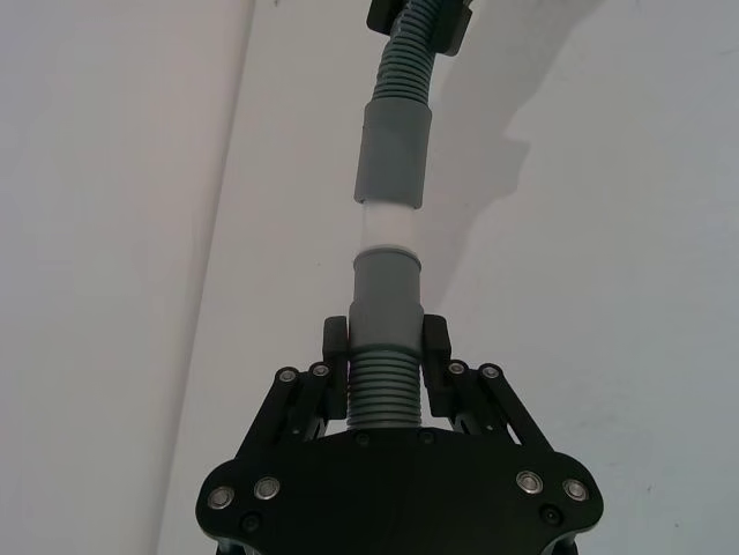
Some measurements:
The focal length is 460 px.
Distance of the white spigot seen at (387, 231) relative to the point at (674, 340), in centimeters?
13.4

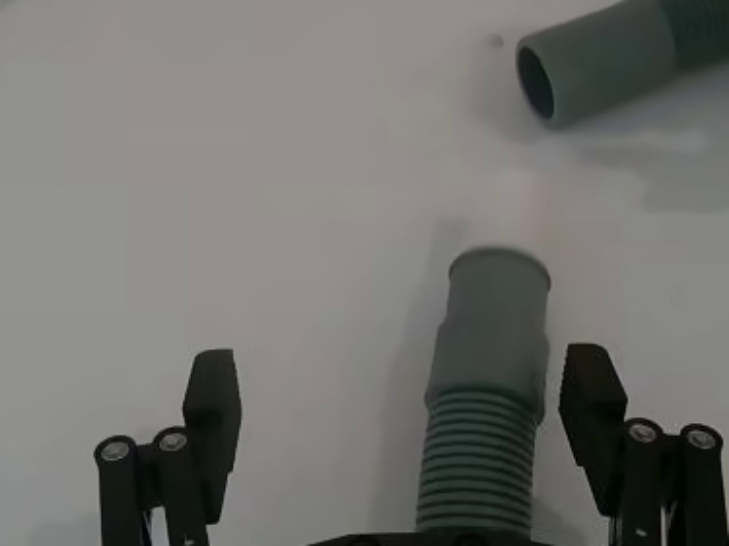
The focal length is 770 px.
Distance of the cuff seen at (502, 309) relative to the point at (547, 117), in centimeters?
8.0

